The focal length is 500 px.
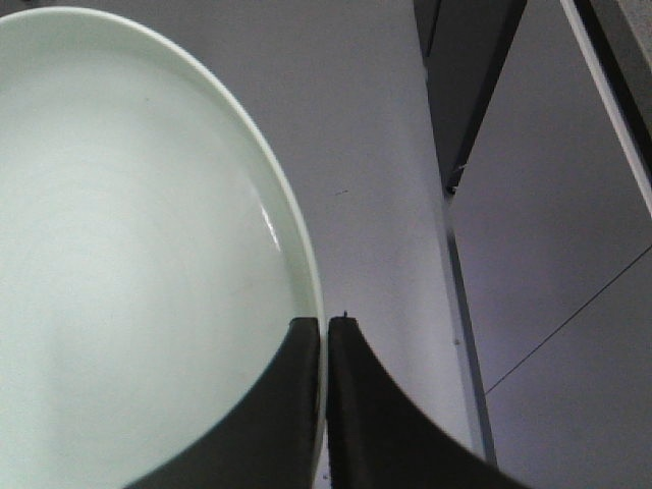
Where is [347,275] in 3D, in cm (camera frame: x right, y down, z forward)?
(5.6, 12.2, 127.4)

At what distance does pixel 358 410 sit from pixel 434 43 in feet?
5.029

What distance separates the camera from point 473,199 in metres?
1.056

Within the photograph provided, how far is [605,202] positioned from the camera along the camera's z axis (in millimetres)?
561

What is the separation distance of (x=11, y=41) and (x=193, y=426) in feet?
0.391

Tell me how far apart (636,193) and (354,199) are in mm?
921

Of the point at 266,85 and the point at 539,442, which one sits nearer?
the point at 539,442

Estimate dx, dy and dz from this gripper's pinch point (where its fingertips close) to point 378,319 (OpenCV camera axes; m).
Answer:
(0.116, 0.174, 0.991)

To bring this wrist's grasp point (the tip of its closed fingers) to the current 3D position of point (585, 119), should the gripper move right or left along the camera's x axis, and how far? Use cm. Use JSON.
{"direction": "right", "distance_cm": 30.9}

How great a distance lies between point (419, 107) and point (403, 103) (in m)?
0.050

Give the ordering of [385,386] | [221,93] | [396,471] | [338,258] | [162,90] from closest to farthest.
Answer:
[396,471]
[385,386]
[221,93]
[162,90]
[338,258]

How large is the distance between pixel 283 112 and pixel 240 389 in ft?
4.942

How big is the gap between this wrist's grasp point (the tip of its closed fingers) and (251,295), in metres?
0.030

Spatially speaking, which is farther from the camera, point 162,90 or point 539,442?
point 539,442

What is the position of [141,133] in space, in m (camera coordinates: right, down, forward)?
(-0.055, -0.028, 0.149)

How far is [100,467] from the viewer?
0.142m

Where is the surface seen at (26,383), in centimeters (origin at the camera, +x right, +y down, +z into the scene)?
(-9.1, 4.8, 15.3)

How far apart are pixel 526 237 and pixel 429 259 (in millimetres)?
521

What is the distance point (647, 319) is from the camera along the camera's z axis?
19.37 inches

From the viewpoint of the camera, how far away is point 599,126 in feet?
1.869

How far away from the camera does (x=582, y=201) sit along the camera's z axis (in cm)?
61.1

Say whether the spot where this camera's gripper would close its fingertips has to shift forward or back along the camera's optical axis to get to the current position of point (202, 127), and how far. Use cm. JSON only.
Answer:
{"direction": "forward", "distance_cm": 2.0}

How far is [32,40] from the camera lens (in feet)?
0.468

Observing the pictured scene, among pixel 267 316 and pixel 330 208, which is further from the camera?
pixel 330 208

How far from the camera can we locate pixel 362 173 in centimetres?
144.0

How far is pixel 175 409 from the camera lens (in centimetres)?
10.1

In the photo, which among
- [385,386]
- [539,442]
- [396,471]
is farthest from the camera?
[539,442]
